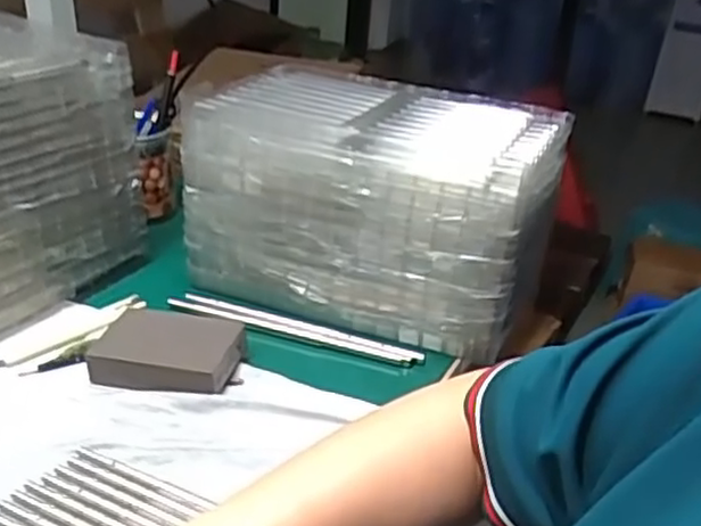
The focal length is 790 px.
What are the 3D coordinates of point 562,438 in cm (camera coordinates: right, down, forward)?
(8.9, 7.5, 32.5)

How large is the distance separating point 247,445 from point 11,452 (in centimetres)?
15.2

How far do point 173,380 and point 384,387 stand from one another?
167 mm

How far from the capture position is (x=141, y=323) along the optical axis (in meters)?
0.599

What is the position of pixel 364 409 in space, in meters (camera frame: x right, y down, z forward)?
(0.009, 0.104, 0.539)

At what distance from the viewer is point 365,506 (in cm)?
36.6

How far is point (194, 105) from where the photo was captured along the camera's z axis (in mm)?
637

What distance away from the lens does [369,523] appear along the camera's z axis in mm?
367

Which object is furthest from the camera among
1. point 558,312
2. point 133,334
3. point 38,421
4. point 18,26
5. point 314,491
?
point 558,312

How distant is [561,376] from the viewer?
33.8cm

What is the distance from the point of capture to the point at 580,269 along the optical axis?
7.444 feet

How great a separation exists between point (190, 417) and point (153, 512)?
0.310 ft

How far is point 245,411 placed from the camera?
0.530m

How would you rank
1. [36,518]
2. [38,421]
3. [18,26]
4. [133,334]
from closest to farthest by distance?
1. [36,518]
2. [38,421]
3. [133,334]
4. [18,26]

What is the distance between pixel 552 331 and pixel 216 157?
136.3 centimetres

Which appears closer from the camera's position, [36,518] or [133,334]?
[36,518]

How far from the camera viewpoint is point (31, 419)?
1.710 ft

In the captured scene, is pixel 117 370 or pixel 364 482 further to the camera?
pixel 117 370

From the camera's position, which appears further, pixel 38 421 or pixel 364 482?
pixel 38 421

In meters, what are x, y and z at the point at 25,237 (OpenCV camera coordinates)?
(-0.246, -0.016, 0.601)

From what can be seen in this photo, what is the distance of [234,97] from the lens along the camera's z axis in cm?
65.0

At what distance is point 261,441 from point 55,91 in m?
0.301

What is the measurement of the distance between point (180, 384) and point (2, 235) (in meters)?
0.174
